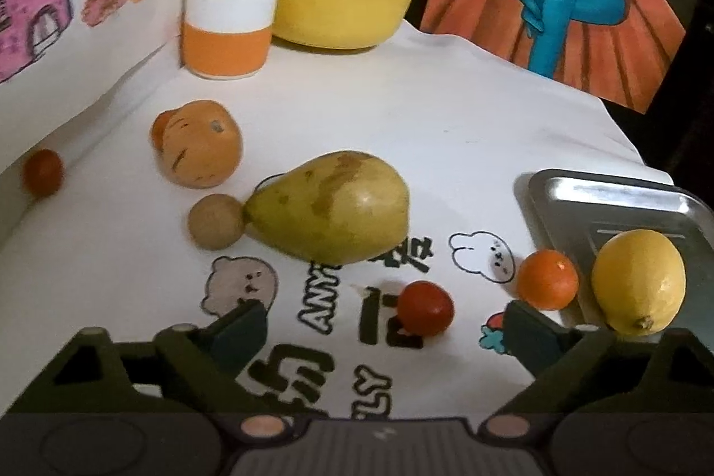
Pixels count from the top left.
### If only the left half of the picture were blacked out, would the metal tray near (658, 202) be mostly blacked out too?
no

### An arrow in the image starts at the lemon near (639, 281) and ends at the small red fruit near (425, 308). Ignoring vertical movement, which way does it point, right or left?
left

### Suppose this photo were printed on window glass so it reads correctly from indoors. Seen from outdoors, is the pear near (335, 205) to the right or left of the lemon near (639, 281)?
right

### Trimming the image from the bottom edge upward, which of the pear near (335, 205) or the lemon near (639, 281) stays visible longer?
the pear

